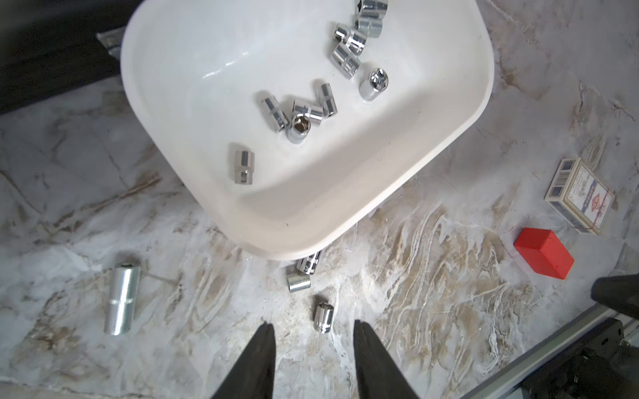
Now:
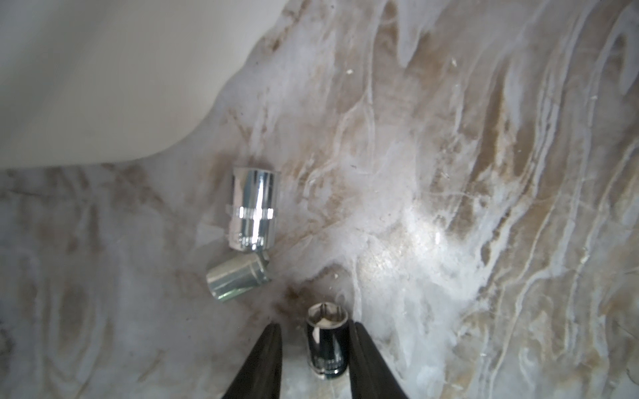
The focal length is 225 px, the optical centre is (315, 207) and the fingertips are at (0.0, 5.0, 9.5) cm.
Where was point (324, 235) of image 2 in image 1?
[329, 273]
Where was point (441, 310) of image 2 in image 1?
[368, 315]
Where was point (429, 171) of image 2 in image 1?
[372, 256]
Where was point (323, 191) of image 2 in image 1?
[333, 255]
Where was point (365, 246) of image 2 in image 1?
[344, 281]
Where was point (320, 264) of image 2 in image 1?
[325, 285]
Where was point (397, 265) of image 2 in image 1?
[354, 291]
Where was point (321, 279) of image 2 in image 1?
[324, 292]
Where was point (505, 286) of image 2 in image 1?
[394, 309]
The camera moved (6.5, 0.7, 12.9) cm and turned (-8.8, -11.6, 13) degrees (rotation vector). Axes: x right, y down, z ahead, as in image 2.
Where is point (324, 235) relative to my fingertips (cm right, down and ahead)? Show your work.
In image 1: (329, 273)
Lens distortion: small
With the camera's turn undone = (329, 273) rotated by (8.8, 11.6, -13) degrees = (385, 229)
Parallax in x = 385 - 324 = 61 px
Pixels from centre = 385 - 315 = 70 px
Depth = (focal length * move right - pixels from centre * move ahead) / parallax = (225 * 6.5 - 70 * 12.9) / 61 = (1462.5 - 903) / 61 = 559.5 / 61 = 9.2 cm
Right of the camera = (x - centre x) * depth / focal length = (324 - 315) * 9.2 / 225 = 0.4 cm
Down from the camera = (y - centre y) * depth / focal length = (235 - 207) * 9.2 / 225 = 1.1 cm
From the fingertips = (right, down, depth) - fingertips = (0.4, 1.1, 9.2) - (0.0, 5.0, 9.5) = (0.4, -3.9, -0.3) cm
Would closing now pinch that exact spot? no
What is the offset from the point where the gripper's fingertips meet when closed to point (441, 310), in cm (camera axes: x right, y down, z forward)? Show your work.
In image 1: (368, 315)
Lens distortion: small, but non-square pixels can throw off triangulation
Depth by eye: about 10.1 cm
Right of the camera: about 5.7 cm
Down from the camera: about 4.4 cm
From the fingertips = (right, down, depth) - fingertips = (5.7, 4.4, 10.1) - (0.0, 5.0, 9.5) = (5.7, -0.6, 0.6) cm
Would closing now pinch that exact spot? no
